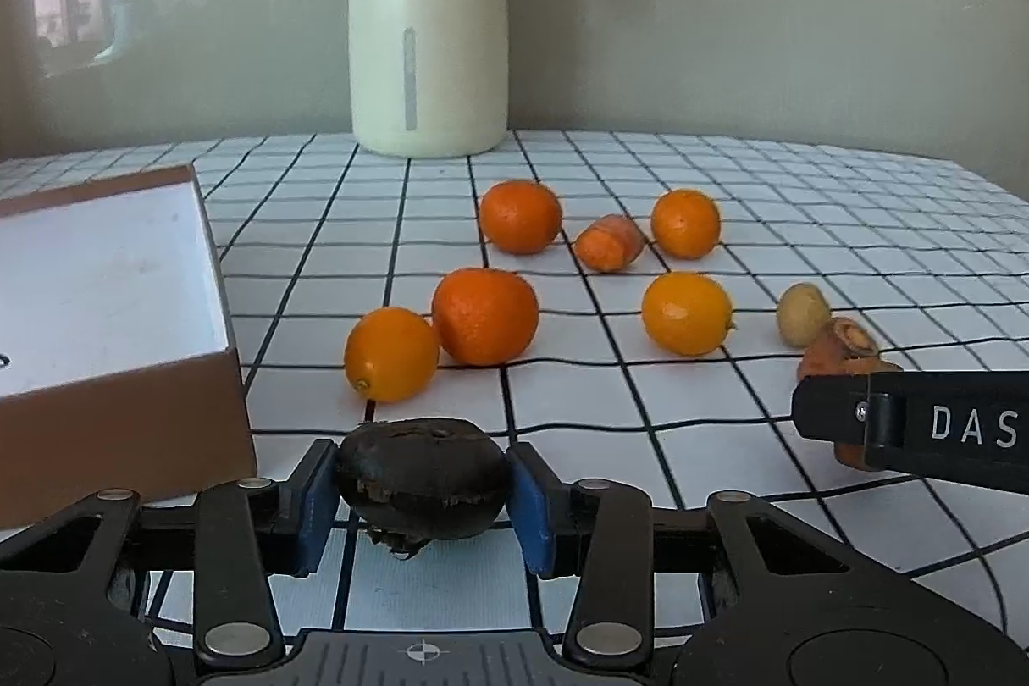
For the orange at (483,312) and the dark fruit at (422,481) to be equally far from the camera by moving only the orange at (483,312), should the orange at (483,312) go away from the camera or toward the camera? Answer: toward the camera
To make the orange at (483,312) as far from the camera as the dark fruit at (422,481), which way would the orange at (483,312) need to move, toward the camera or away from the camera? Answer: toward the camera
